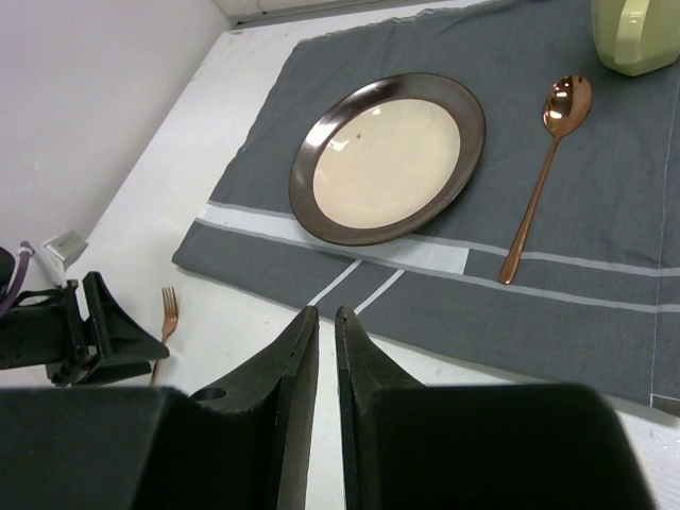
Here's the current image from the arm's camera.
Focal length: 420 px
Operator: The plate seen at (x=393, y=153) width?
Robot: About 22.1cm
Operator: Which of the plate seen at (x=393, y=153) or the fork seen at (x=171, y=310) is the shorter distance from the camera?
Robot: The plate
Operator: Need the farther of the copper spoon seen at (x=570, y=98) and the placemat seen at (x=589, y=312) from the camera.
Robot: The copper spoon
